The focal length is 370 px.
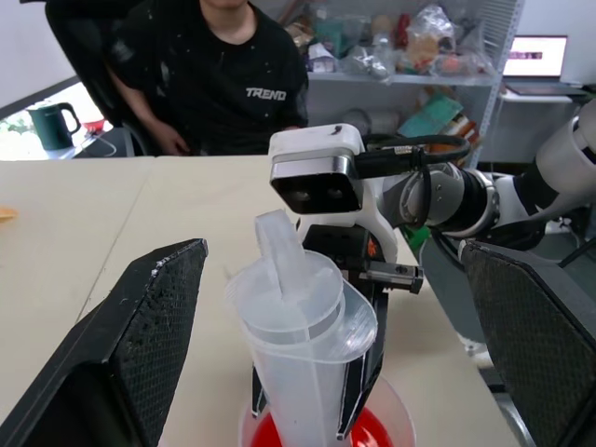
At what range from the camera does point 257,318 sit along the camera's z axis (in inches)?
5.00

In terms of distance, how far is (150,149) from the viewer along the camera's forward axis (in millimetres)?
1034

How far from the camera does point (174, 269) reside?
0.080 m

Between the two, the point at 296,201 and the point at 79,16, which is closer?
the point at 296,201

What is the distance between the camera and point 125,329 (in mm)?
61

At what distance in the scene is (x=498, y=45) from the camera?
4.603ft

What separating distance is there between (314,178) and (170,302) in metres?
0.111

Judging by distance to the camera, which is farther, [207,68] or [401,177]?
[207,68]

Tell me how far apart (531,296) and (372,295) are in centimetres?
13.5

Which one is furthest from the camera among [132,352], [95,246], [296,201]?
[95,246]

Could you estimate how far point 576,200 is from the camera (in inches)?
12.04

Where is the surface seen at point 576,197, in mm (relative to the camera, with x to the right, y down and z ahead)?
(235, -24, 303)

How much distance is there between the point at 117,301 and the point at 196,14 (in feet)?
3.286

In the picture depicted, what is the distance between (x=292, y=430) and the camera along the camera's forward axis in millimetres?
160

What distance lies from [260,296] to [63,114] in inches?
60.69

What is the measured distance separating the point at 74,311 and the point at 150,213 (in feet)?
0.619

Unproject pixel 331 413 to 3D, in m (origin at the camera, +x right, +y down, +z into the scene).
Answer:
(0.015, 0.080, 0.154)

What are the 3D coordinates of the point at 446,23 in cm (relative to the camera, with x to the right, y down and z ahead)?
(58.2, -78.8, 140.5)

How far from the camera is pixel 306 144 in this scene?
0.587 ft

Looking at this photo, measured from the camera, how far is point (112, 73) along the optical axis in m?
0.946

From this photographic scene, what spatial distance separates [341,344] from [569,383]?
8.1 cm

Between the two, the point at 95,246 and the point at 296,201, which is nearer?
the point at 296,201

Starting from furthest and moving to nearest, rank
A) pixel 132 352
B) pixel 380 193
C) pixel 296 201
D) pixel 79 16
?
1. pixel 79 16
2. pixel 380 193
3. pixel 296 201
4. pixel 132 352
